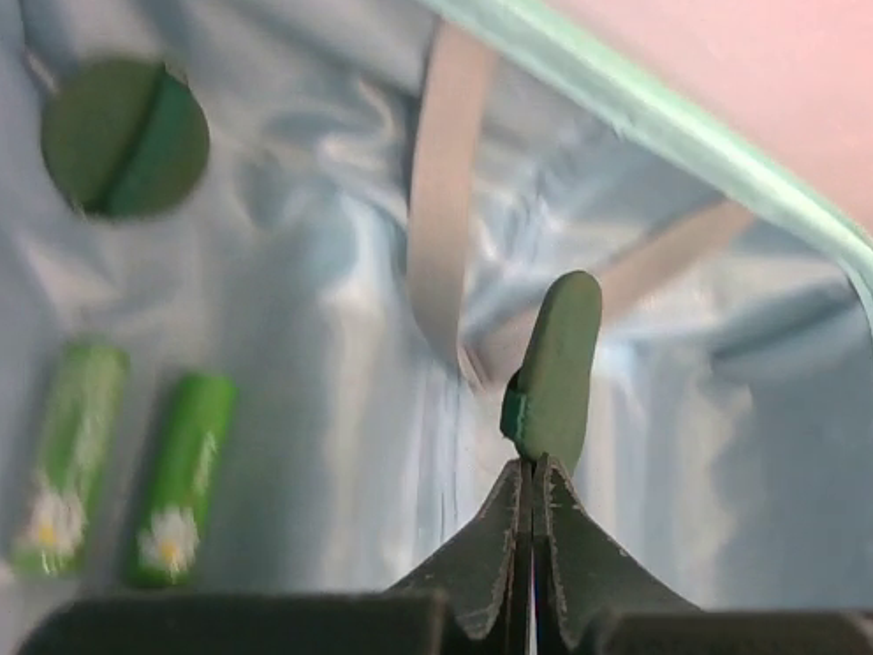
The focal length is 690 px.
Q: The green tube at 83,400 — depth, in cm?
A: approx. 20.1 cm
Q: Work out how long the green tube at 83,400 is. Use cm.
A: approx. 6.8 cm
